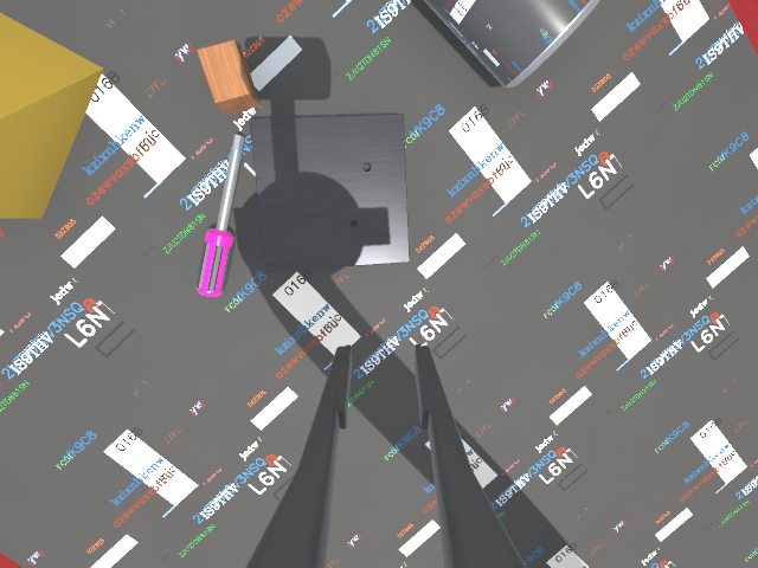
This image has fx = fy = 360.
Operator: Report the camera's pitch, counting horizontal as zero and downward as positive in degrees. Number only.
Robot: 78
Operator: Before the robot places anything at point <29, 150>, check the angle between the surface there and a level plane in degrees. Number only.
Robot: 90
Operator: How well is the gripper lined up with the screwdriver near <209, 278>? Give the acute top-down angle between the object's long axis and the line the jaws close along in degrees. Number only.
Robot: 75
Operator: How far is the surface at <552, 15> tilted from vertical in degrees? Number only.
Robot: 64
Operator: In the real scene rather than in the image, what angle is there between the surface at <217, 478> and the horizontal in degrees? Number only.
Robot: 0
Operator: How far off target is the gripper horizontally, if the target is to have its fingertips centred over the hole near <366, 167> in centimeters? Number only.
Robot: 8.0
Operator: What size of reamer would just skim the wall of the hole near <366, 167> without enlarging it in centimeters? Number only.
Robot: 0.6
